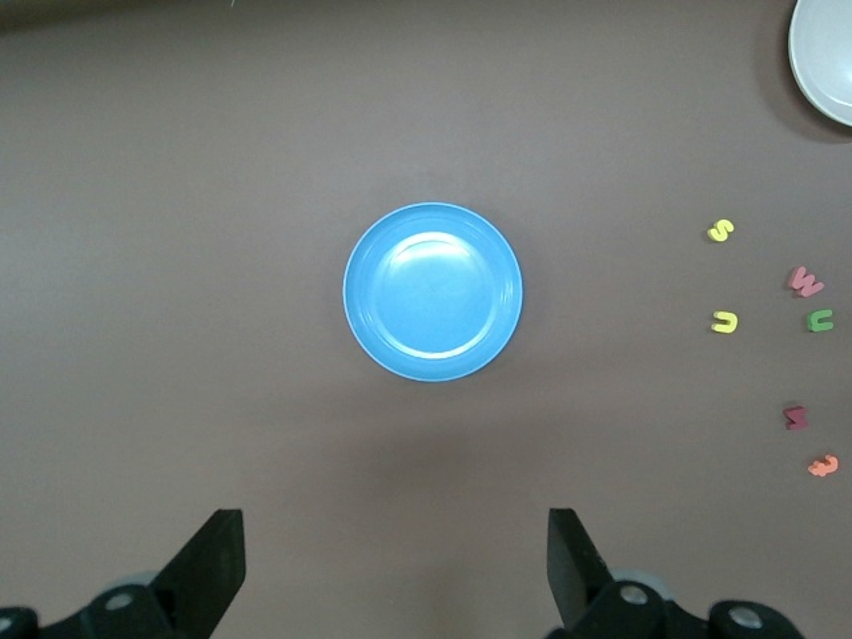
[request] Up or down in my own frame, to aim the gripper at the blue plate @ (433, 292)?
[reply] up
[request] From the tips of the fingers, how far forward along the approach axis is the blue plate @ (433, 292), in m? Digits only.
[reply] 0.428
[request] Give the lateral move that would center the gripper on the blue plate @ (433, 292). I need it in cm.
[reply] right by 1.3
